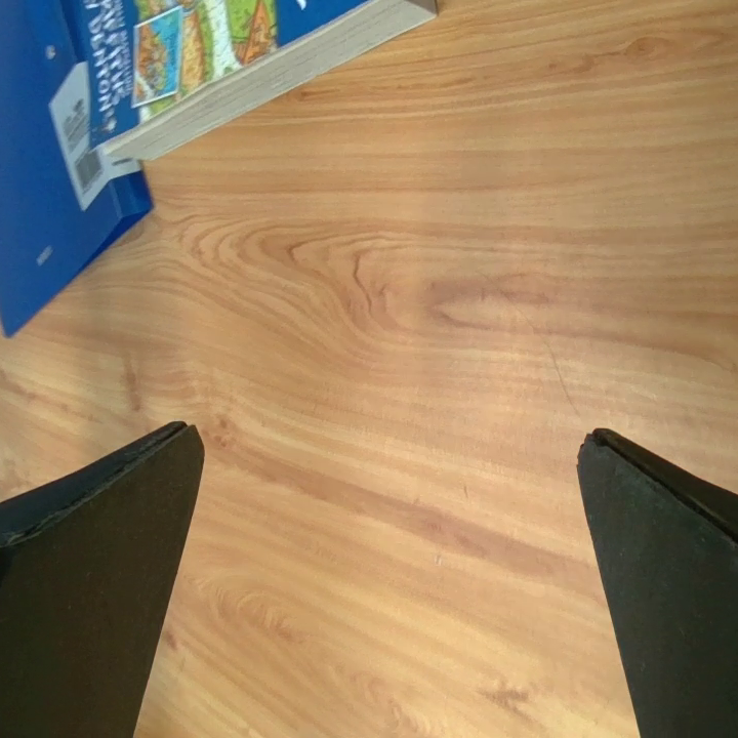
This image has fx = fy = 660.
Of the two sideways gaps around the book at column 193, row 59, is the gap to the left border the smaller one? Yes.
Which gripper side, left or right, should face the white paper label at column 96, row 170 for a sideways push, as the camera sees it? Left.
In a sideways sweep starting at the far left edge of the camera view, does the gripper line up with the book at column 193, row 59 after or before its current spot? Before.
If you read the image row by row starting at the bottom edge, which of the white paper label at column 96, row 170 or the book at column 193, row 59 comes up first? The white paper label.
